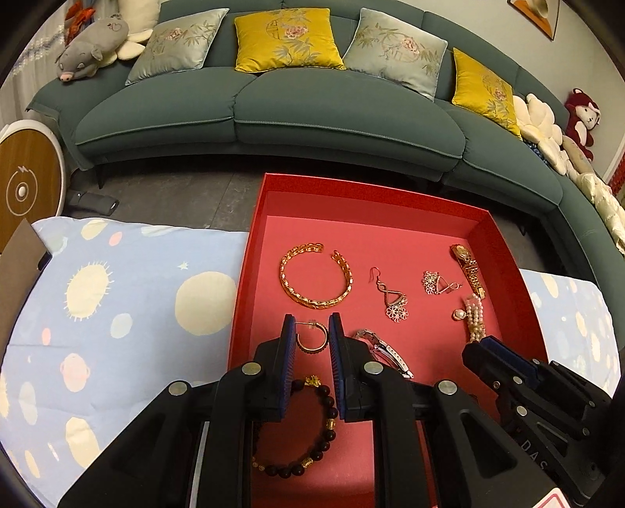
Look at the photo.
Roughly how much farther back than the surface at [329, 279] is the surface at [418, 172]?
Answer:
That's about 514 mm.
how far between the surface at [135, 198] and the surface at [338, 298]
Answer:
They're about 973 mm apart.
Find the distance between the surface at [135, 198] and the camera.
Answer:
It's 752 mm away.
